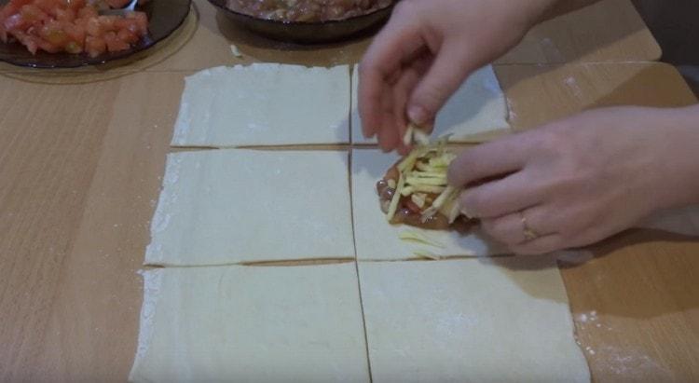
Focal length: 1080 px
Looking at this photo, what's the depth of the shredded cheese pile at x=426, y=177? Report lengths in inches.

26.5 in

If you measured the pastry dough square at x=252, y=207 with a tape, what would you get along its longest side? Report lengths in inches.

4.9 in

